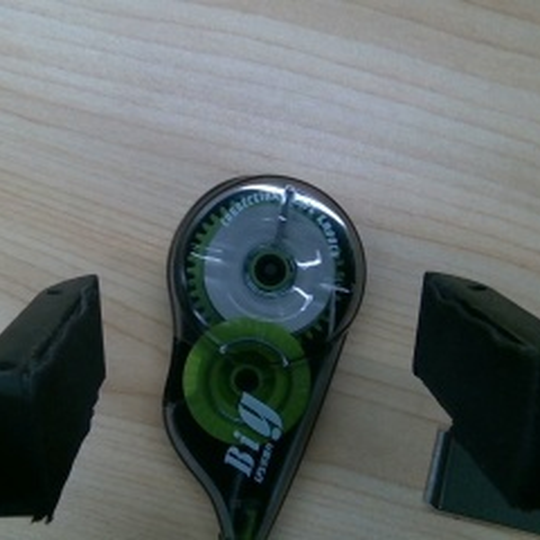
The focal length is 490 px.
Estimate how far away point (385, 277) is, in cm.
13.9
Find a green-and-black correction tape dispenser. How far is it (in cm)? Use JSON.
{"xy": [264, 264], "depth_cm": 12.1}
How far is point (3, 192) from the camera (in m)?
0.135
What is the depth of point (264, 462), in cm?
11.9
